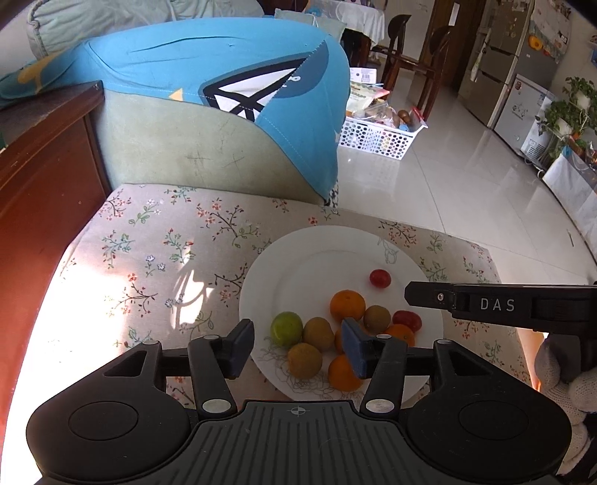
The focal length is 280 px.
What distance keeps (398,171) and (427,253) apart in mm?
926

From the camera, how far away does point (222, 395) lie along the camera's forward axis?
0.066m

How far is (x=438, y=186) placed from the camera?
3.652 ft

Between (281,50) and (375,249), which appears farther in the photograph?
(375,249)

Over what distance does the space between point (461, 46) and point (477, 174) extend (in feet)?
9.964

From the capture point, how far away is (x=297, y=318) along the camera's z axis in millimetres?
228

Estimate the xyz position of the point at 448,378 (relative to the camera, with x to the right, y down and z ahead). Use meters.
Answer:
(0.042, 0.034, 0.066)

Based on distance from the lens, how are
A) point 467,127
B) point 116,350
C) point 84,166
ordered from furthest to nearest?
point 467,127, point 84,166, point 116,350

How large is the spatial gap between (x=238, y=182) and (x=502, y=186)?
5.480 feet

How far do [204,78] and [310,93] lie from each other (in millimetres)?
112

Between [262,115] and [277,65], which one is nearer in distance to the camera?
[277,65]

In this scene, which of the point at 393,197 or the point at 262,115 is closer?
the point at 262,115

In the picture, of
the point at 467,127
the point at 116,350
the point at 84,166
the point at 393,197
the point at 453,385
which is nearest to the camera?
the point at 453,385

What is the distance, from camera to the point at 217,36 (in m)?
0.200

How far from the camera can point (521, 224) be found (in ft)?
3.615

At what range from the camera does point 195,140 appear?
0.959 ft

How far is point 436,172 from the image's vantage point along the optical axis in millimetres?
1197

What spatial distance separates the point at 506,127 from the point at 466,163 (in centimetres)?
132.4

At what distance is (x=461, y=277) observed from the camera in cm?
32.5

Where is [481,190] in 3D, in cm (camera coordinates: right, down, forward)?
(95.1, -35.3, 120.6)

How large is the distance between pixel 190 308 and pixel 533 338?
0.467 metres

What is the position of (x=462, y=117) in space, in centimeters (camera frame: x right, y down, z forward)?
(158.0, -136.8, 212.6)

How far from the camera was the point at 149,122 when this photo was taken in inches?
10.66
